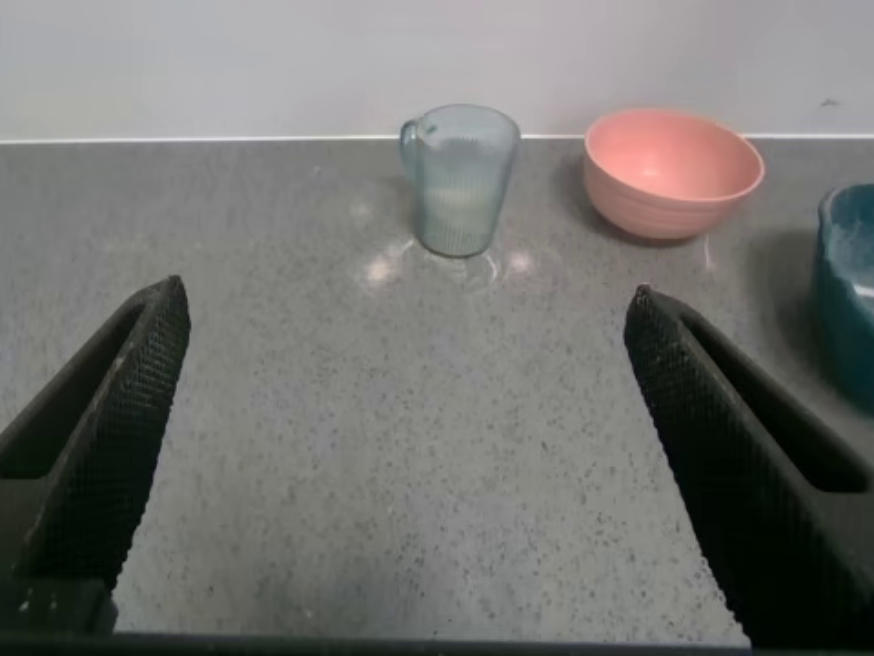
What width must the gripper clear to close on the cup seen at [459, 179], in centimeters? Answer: Looks like 8.8 centimeters.
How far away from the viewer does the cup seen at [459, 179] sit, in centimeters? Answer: Depth: 46.2 centimeters.
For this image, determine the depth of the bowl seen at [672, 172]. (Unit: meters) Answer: The depth is 0.556 meters.
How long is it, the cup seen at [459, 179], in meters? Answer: around 0.127 meters
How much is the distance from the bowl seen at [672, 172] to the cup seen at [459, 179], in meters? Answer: Close to 0.242 meters.
